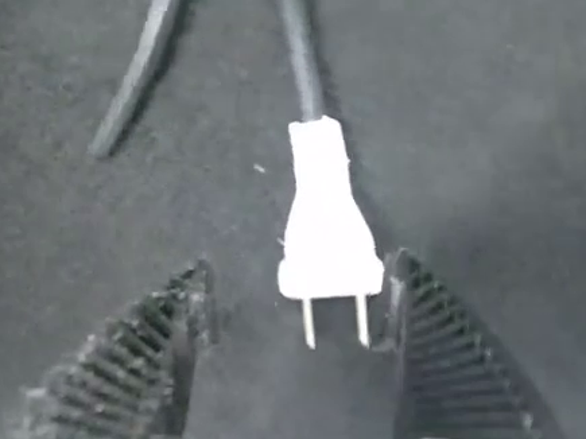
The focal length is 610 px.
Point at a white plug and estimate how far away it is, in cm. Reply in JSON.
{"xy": [330, 261], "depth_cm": 13.9}
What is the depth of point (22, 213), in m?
0.143
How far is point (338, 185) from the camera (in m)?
0.136
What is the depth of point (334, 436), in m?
0.162
